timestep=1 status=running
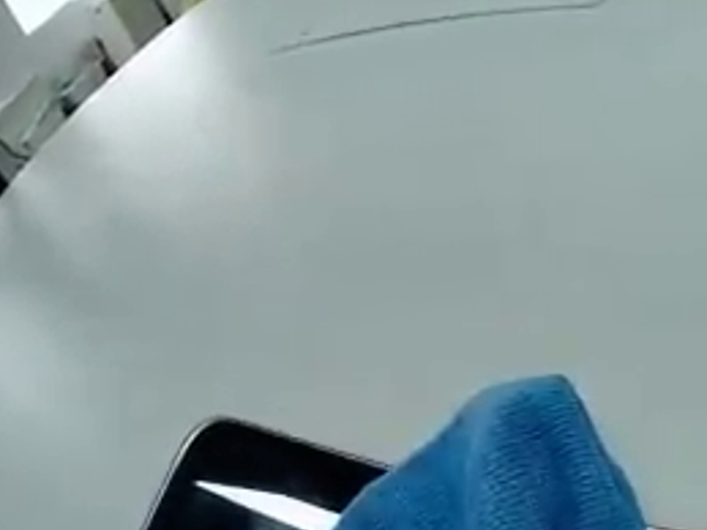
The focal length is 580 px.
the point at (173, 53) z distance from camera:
28.7 inches
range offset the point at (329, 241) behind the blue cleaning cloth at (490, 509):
6.2 inches
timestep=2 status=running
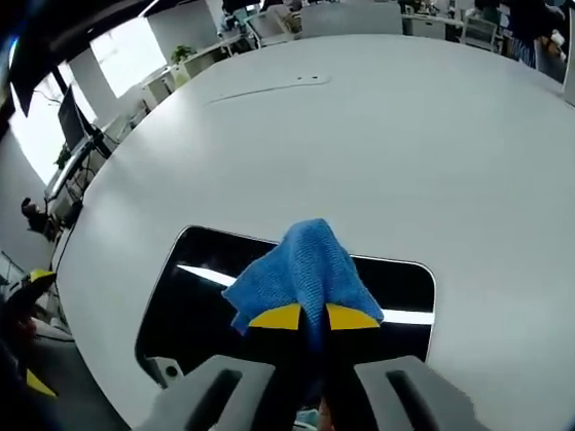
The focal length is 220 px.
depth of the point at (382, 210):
6.6 inches
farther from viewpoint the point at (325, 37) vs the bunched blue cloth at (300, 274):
the point at (325, 37)
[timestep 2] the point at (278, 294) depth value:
4.7 inches
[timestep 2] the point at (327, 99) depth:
12.0 inches
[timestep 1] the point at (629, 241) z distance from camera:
7.4 inches
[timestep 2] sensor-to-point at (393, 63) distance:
14.4 inches
